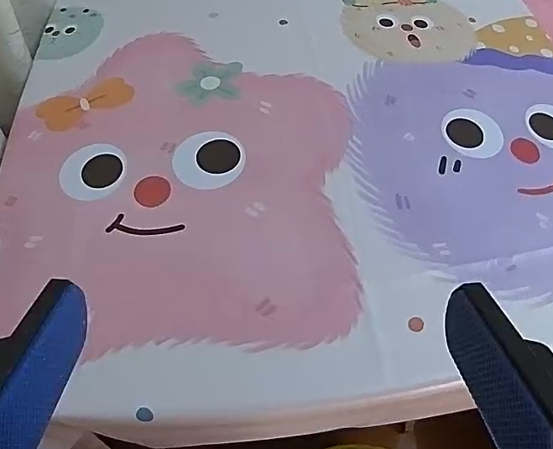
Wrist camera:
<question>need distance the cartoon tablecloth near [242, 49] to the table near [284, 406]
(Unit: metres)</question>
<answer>0.393 m</answer>
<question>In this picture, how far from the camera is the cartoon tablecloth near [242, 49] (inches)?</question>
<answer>22.3 in</answer>
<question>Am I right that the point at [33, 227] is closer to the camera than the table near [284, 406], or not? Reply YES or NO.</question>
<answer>NO</answer>
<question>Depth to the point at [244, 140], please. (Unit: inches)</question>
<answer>19.2 in</answer>
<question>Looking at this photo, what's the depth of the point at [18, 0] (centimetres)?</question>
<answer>57.0 cm</answer>
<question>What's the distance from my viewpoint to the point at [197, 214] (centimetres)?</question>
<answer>44.5 cm</answer>
